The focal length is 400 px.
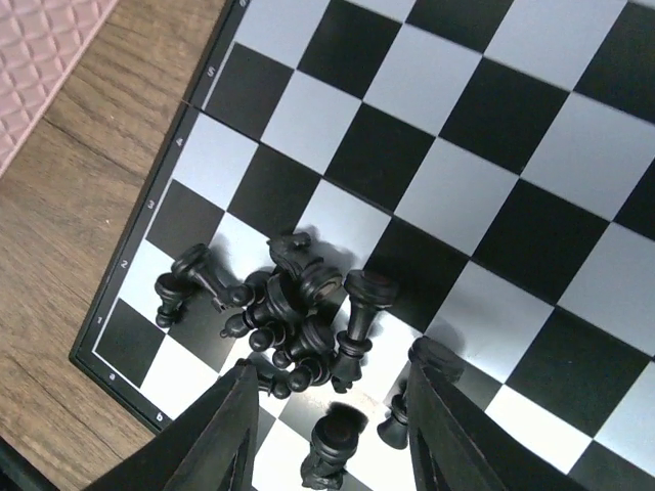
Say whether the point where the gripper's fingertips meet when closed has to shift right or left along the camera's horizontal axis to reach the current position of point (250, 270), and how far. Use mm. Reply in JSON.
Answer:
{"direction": "left", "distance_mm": 33}

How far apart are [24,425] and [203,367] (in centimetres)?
14.5

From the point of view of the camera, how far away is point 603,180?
129mm

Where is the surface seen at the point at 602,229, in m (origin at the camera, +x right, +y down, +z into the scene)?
(0.090, -0.005, 0.129)

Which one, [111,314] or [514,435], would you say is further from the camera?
[111,314]

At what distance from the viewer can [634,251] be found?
4.98 inches

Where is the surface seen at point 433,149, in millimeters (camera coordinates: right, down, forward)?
(39, -35, 144)

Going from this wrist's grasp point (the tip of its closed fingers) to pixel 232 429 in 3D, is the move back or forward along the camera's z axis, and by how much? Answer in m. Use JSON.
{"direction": "back", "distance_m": 0.019}

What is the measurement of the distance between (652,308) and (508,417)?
0.191ft

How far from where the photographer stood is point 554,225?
133mm

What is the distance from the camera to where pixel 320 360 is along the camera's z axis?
0.495 ft

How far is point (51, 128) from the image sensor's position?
221 millimetres

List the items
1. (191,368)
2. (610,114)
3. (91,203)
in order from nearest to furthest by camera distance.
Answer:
(610,114) → (191,368) → (91,203)

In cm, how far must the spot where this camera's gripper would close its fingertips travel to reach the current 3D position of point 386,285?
5.1

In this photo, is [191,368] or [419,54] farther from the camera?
[191,368]

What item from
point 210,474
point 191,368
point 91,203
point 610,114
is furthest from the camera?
point 91,203

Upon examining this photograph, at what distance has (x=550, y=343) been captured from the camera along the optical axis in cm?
13.4

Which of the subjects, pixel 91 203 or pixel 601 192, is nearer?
pixel 601 192

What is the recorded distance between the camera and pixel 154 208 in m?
0.182

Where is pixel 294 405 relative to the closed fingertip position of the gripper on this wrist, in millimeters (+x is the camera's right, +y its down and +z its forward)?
(-14, 31, 67)

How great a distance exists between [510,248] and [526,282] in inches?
0.51

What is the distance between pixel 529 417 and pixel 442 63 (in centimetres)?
12.8

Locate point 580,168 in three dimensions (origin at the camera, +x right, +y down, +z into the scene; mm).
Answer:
(84, -25, 130)

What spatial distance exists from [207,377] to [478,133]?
148 millimetres

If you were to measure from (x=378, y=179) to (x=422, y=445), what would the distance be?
0.309 ft

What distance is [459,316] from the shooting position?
5.62 inches

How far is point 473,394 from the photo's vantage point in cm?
14.2
